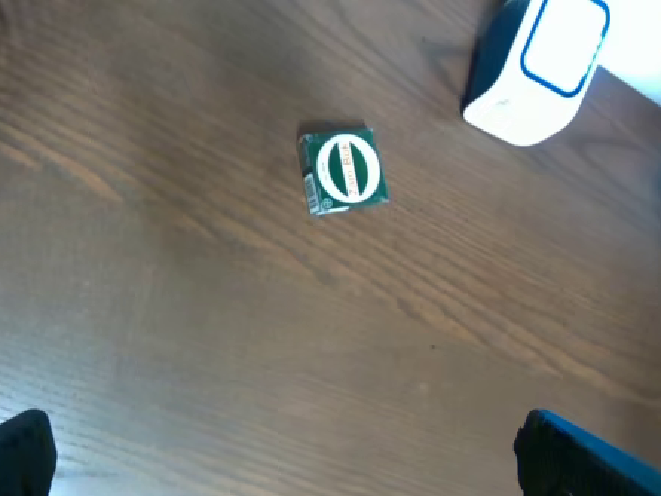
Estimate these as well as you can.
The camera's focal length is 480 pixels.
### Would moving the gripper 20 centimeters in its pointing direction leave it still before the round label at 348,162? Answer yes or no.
Yes.

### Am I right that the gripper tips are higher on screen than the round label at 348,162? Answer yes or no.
No.

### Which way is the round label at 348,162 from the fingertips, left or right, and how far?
My estimate is 54 millimeters to the right.

